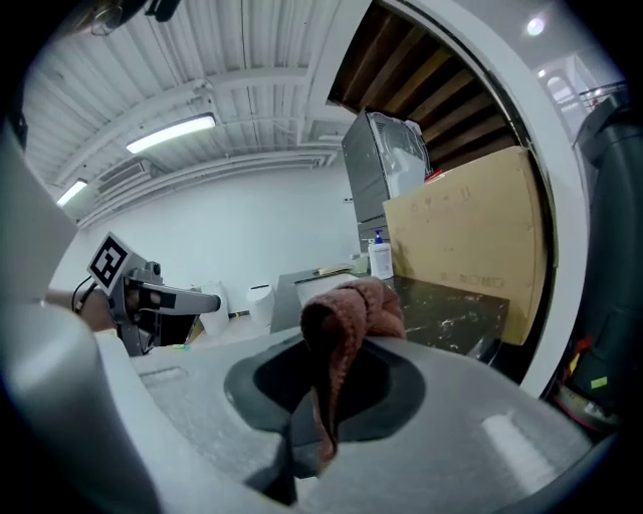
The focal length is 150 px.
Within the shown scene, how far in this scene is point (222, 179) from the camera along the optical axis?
230.2cm

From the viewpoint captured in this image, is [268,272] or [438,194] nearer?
[438,194]

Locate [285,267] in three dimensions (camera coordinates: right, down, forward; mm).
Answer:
(-676, 259, 2605)

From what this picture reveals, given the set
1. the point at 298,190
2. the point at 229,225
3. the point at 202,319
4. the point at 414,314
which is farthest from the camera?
the point at 298,190

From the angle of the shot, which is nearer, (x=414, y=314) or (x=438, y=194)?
(x=414, y=314)

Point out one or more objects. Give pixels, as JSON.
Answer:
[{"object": "reddish-brown cloth", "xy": [347, 312]}]

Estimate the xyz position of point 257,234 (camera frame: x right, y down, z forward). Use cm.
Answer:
(-115.0, -31.7, 248.4)

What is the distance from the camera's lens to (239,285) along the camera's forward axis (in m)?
2.408

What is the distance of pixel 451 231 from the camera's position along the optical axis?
361mm

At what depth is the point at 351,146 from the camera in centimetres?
117.0

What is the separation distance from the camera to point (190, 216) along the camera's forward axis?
2176mm

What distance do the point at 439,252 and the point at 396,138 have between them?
1.021 meters

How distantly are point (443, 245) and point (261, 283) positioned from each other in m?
2.621

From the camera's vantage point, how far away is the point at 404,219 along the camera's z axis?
0.526 m

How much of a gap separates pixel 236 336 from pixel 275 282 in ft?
3.533

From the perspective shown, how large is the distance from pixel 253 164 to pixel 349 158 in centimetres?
177.7

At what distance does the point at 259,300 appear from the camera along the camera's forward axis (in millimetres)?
1990

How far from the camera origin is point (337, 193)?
2.815 metres
